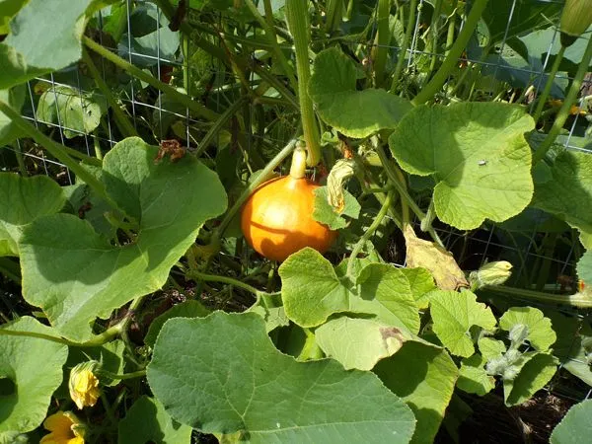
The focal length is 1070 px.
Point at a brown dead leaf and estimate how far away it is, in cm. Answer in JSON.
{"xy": [433, 261], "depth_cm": 167.9}
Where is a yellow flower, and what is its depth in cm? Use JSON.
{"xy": [84, 385], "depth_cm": 163.6}
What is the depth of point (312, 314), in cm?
159.8
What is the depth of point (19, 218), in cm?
178.6
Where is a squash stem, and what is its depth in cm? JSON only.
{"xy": [369, 233], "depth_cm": 169.1}
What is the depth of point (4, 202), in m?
1.796
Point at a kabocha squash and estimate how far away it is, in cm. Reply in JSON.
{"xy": [284, 215], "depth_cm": 171.5}
